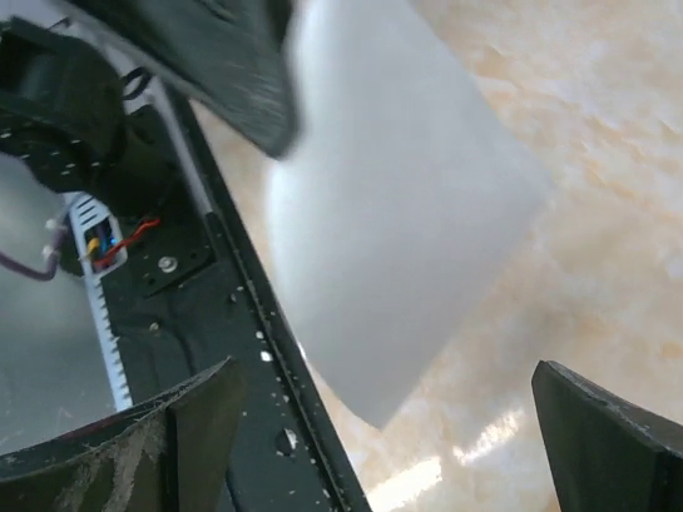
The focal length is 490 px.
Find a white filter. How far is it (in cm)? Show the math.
Position in the image: (405, 194)
Edges: (282, 300), (458, 64)
Size in the image = sqrt((458 - 282)^2 + (300 - 64)^2) = 294 px
Actual size: about 9.0 cm
Distance = focal length * actual size / size in the image = 490 * 9.0 / 294 = 15.0 cm
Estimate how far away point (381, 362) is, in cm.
17.1
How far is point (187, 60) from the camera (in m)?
0.131
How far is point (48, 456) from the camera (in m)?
0.076
